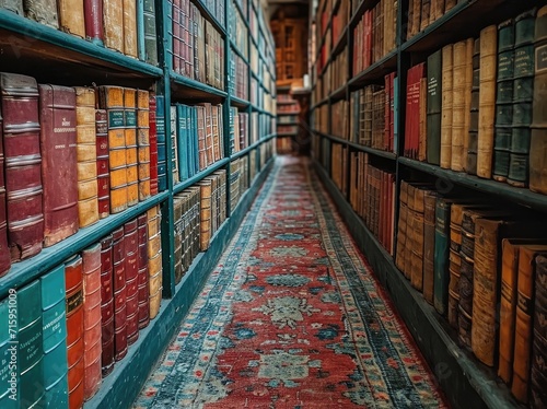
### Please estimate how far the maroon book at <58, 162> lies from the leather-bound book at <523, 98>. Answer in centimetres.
72

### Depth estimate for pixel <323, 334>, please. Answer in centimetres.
180

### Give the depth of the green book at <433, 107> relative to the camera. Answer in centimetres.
168

